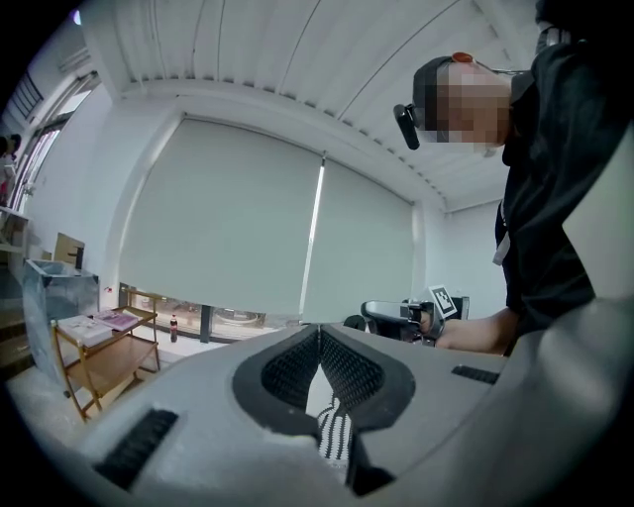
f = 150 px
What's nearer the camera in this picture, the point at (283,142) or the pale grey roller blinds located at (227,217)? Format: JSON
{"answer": "pale grey roller blinds located at (227,217)"}
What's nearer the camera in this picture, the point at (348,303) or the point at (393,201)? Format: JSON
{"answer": "point at (348,303)"}
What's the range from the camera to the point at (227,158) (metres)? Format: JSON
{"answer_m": 1.19}
